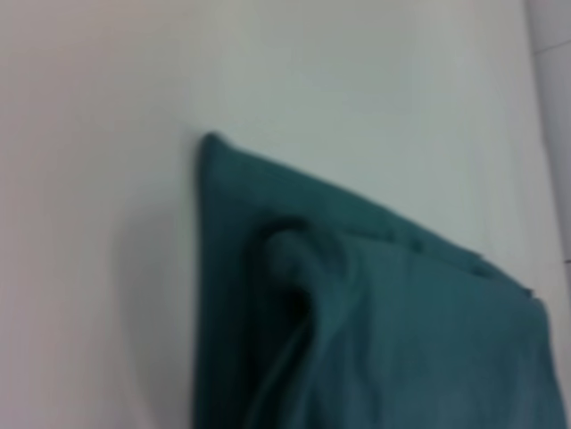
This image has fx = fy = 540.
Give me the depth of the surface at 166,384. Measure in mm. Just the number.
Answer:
193
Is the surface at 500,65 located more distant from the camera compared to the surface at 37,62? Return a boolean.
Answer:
True
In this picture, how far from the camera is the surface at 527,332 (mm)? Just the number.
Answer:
509
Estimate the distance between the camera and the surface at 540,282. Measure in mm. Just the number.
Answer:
696
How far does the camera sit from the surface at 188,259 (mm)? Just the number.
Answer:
209
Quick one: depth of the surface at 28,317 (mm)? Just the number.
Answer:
156
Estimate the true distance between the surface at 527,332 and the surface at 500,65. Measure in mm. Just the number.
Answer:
400
